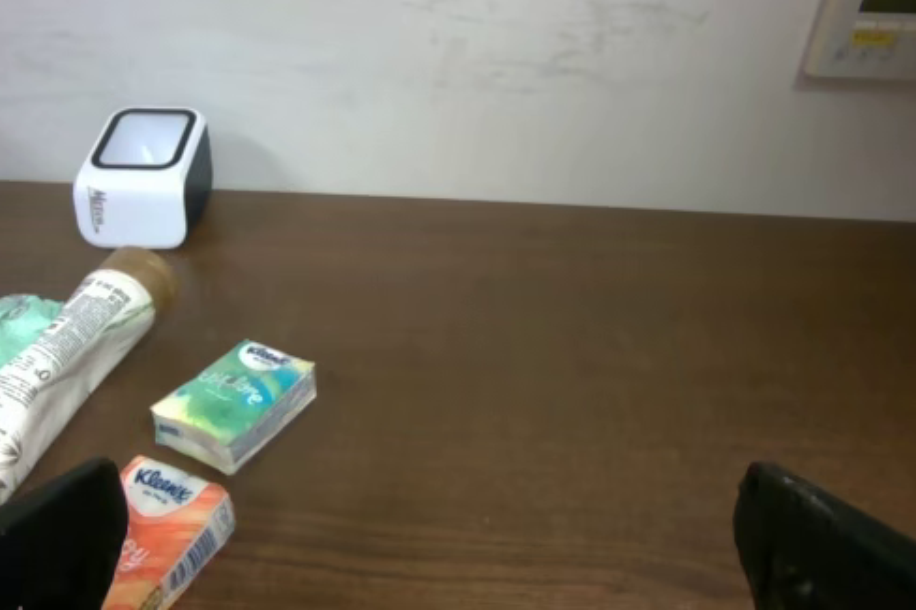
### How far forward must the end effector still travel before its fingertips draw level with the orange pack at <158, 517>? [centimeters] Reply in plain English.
11.8cm or so.

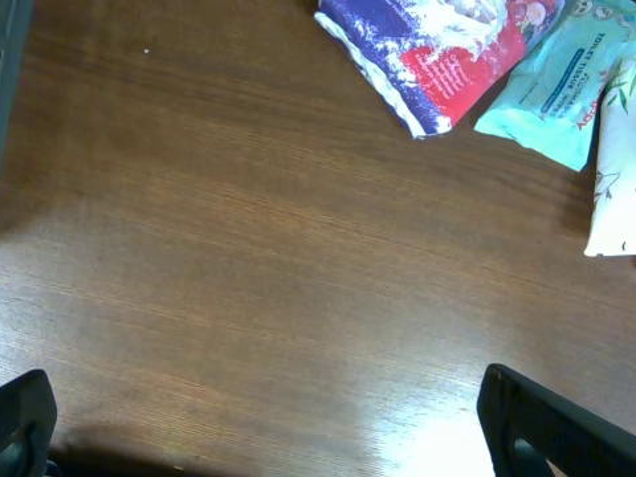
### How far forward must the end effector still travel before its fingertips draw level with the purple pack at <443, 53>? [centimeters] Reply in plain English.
24.0cm or so.

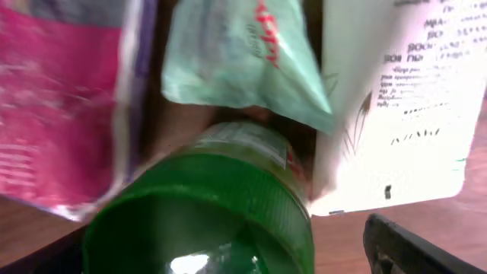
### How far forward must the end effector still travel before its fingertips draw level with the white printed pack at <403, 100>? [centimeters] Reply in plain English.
1.0cm or so.

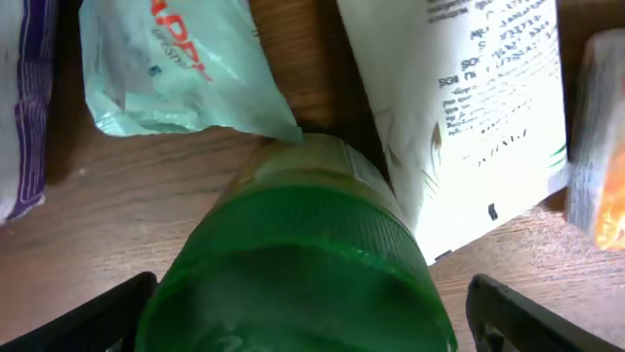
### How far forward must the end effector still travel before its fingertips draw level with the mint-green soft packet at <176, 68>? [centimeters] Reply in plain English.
1.8cm or so.

